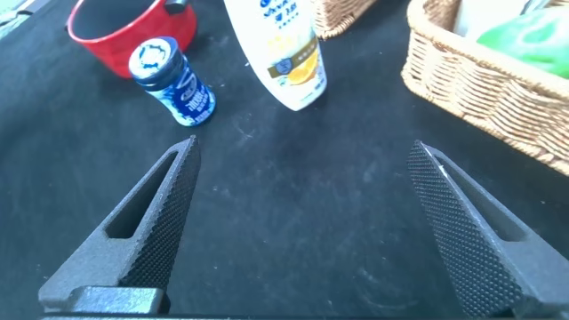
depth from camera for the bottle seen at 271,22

19.6 cm

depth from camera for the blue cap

24.8 cm

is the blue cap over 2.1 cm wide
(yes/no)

yes

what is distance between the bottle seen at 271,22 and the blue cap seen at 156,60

11.4 cm

